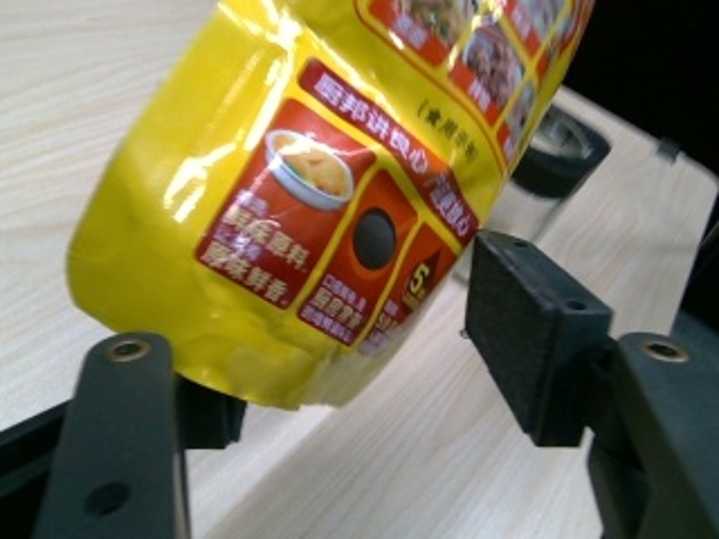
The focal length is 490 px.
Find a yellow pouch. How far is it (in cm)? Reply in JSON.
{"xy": [311, 214], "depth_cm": 8.2}
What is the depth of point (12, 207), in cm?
21.8
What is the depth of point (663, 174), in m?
0.464
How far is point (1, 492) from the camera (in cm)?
6.3
